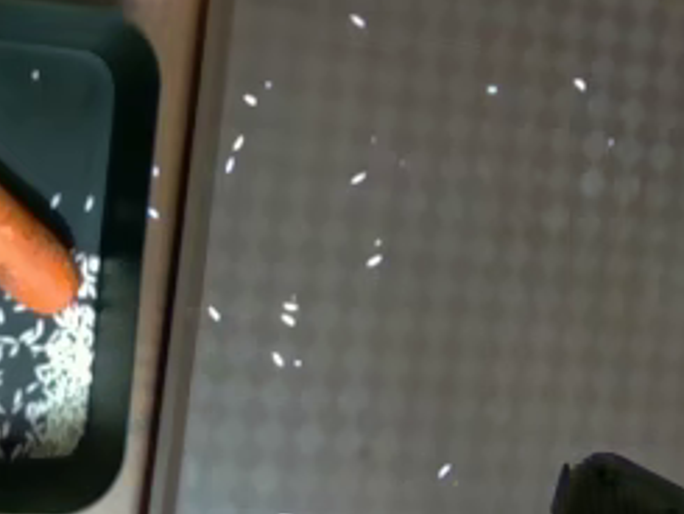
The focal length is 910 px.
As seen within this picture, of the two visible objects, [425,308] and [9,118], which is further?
[425,308]

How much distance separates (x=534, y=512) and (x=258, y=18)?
0.26 metres

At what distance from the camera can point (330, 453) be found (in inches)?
16.03

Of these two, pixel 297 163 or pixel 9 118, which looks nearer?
pixel 9 118

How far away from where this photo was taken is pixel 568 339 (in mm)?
452

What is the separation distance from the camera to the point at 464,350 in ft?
1.41

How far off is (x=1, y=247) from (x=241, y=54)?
13.0 cm

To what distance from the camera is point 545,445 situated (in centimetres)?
45.0

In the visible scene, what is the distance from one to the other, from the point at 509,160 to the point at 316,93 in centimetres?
9.6

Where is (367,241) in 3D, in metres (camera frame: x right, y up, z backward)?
(0.009, 0.007, -0.407)

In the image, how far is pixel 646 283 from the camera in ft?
1.53

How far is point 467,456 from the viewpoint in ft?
1.42

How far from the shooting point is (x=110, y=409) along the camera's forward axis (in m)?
0.36

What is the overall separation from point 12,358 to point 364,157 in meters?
0.17

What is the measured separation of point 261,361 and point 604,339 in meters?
0.17

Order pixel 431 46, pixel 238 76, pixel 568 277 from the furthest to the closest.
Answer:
pixel 568 277, pixel 431 46, pixel 238 76

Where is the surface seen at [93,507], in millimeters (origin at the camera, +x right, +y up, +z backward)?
(-102, -103, -368)

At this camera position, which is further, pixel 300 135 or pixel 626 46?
pixel 626 46

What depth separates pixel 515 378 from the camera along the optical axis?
442 mm

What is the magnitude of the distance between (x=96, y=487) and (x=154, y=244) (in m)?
0.10

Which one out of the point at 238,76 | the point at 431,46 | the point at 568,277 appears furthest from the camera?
the point at 568,277

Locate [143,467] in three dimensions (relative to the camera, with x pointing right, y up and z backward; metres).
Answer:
(-0.082, -0.087, -0.375)

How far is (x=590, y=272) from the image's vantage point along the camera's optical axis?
45.4 cm
